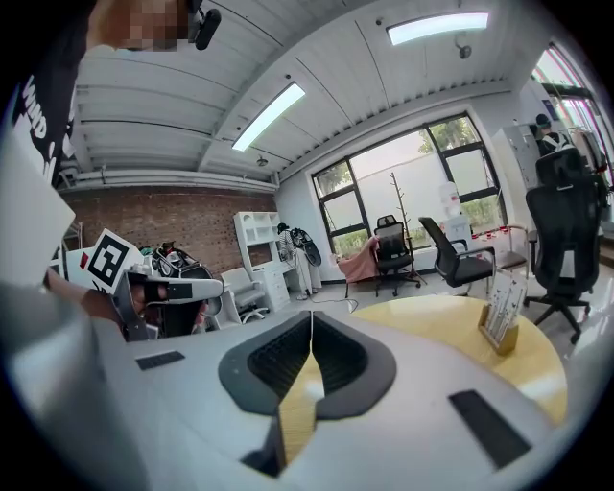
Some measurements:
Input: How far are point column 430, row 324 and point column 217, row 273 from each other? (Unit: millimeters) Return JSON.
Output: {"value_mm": 2830}
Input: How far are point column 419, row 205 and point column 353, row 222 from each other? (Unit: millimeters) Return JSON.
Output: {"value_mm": 1332}
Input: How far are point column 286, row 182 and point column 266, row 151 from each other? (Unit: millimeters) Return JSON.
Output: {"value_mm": 1045}
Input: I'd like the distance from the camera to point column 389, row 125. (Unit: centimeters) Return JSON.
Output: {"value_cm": 197.2}
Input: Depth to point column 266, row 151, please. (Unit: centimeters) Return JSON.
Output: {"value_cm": 250.7}
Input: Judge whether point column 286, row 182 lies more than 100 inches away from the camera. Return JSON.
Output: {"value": true}
